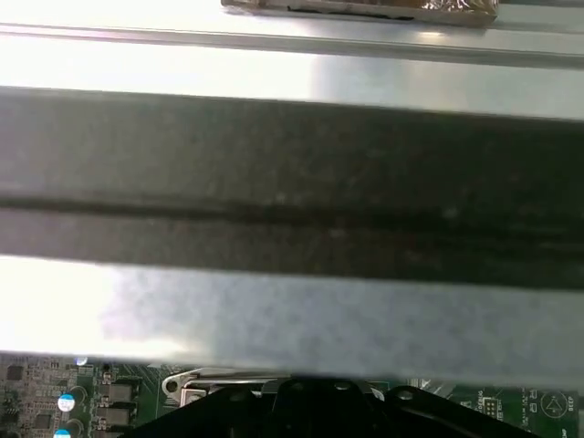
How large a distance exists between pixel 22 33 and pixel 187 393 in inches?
8.75

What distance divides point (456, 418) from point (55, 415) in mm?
177

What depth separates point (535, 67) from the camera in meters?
0.208

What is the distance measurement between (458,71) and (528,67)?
0.041m

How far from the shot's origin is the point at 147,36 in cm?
20.9

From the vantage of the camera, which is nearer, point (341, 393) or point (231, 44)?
point (341, 393)

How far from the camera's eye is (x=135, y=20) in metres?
0.210

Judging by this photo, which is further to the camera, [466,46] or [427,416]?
[466,46]

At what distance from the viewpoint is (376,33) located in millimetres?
211

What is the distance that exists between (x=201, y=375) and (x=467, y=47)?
229 mm

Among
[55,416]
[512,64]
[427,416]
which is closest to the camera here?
[427,416]

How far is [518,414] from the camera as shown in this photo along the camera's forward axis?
0.167 meters

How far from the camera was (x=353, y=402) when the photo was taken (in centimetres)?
8.6

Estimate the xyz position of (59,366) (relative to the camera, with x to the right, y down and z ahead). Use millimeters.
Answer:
(-108, 67, 168)

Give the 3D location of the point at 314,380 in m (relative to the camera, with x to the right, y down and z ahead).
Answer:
(0.006, 0.041, 0.094)

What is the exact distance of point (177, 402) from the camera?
0.547 ft

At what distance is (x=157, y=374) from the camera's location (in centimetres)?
16.8

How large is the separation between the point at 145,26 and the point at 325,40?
0.346ft

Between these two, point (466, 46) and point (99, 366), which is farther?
point (466, 46)

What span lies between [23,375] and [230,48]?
0.199 metres

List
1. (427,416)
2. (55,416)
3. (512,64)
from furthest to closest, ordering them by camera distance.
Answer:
(512,64), (55,416), (427,416)

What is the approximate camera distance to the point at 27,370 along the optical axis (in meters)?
0.168

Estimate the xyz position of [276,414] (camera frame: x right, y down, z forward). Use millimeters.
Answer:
(-3, 42, 80)
